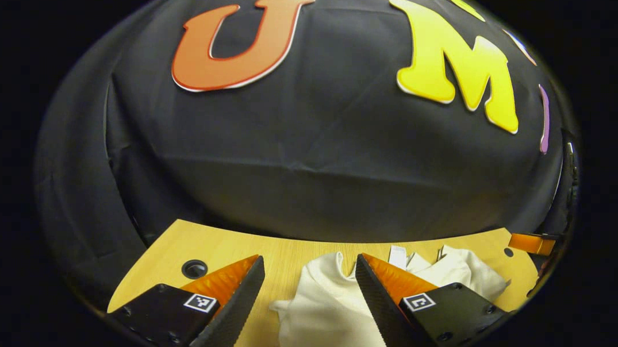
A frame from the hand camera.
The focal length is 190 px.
Operator: Camera distance of the table at (286, 254)?
Robot: 30.1 centimeters
Operator: Camera distance of pixel (296, 261)?
Robot: 28.8 centimeters
Operator: Camera distance of pixel (188, 202)?
Robot: 32.9 centimeters
Operator: Camera distance of pixel (354, 144)?
Robot: 27.2 centimeters
Operator: Camera distance of pixel (288, 102)?
Robot: 25.3 centimeters
Operator: Camera distance of pixel (226, 280)?
Robot: 8.9 centimeters
